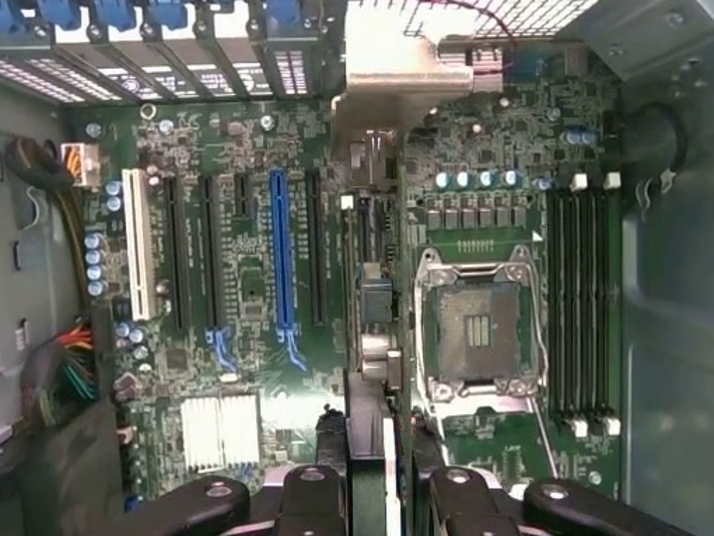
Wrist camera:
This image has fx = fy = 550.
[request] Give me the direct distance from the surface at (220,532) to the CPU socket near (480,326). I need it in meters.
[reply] Approximately 0.264 m
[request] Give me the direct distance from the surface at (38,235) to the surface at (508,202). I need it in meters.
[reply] Approximately 0.264 m
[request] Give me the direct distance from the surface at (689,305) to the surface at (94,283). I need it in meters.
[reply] Approximately 0.321 m
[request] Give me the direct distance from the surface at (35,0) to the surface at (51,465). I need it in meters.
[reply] Approximately 0.190 m
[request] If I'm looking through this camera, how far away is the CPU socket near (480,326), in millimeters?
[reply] Approximately 337 mm
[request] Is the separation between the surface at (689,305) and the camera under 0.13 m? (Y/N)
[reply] N
